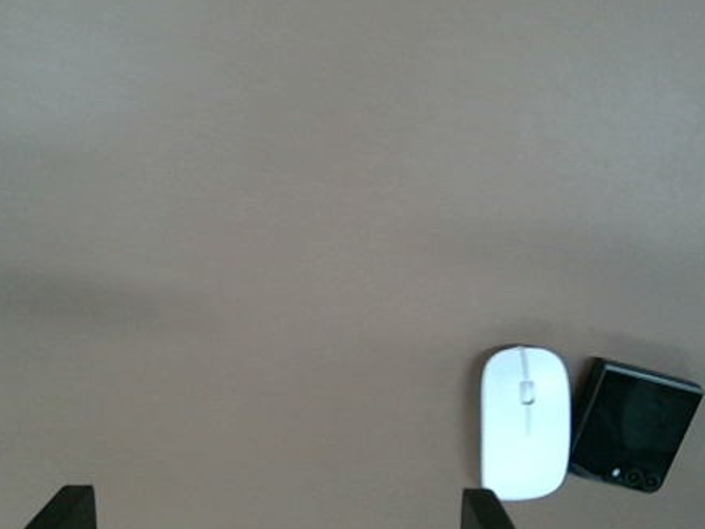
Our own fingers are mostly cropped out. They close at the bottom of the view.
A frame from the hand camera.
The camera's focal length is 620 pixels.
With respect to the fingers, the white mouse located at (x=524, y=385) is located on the right.
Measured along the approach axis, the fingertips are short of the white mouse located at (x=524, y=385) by 0.245 m.
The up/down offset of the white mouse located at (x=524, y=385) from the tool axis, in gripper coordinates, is 0.024 m down.
